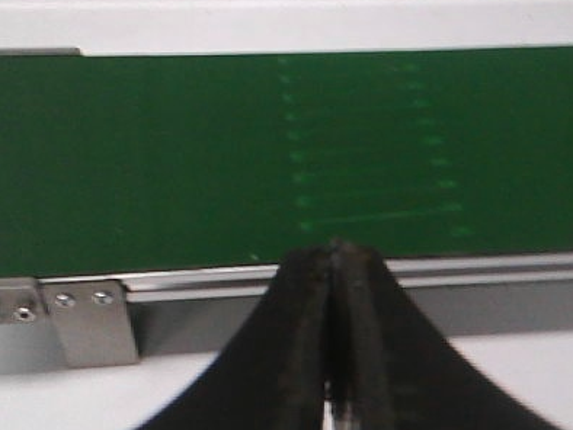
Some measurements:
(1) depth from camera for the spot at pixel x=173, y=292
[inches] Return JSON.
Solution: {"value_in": 12.9}
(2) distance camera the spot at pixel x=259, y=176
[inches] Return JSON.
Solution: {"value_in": 14.0}
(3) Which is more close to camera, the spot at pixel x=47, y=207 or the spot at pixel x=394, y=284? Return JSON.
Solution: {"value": "spot at pixel x=394, y=284"}
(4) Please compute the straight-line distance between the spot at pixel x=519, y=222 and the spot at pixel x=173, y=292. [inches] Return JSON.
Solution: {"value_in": 6.5}
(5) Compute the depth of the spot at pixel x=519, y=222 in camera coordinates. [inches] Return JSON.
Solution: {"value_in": 13.3}
